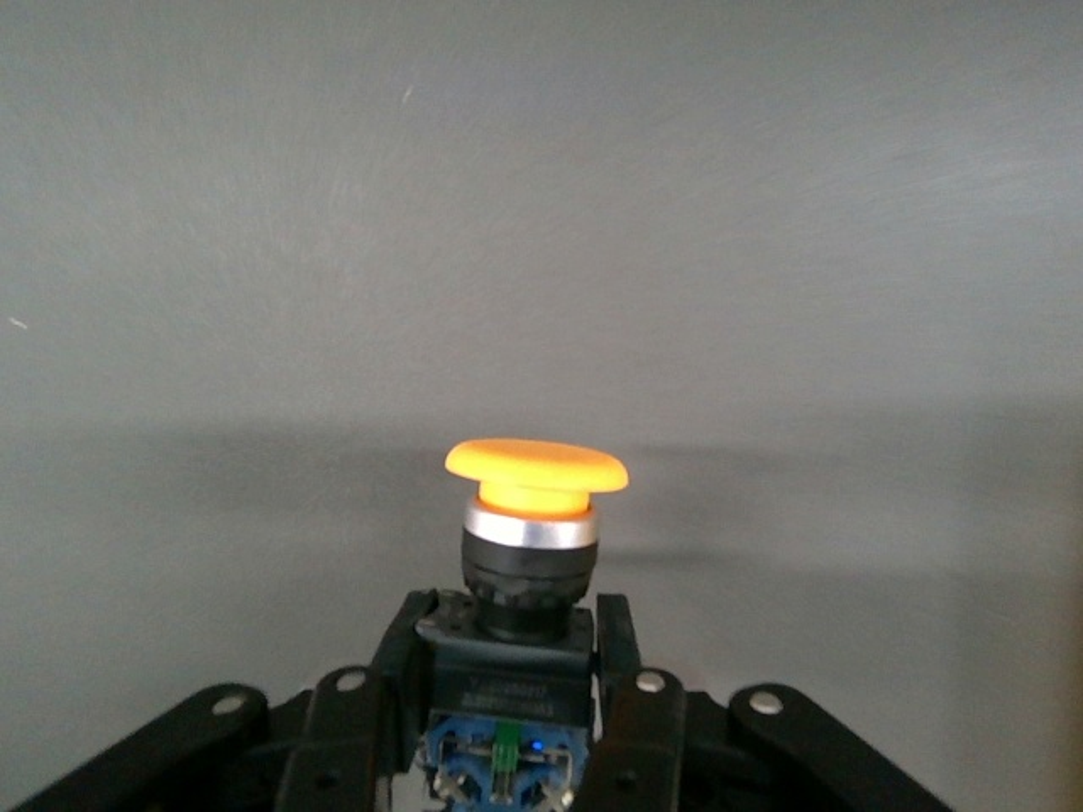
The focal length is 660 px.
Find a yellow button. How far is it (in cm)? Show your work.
Pixel: (532, 477)
Endpoints: (453, 473), (625, 485)
Size in pixels = sqrt((625 - 453)^2 + (485 - 473)^2) = 172 px
Real size ≈ 3.6 cm
Distance from the camera = focal length * real size / size in pixels = 660 * 3.6 / 172 = 13.8 cm
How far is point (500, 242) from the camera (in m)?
0.215
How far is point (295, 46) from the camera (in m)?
0.212
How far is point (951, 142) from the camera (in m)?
0.198
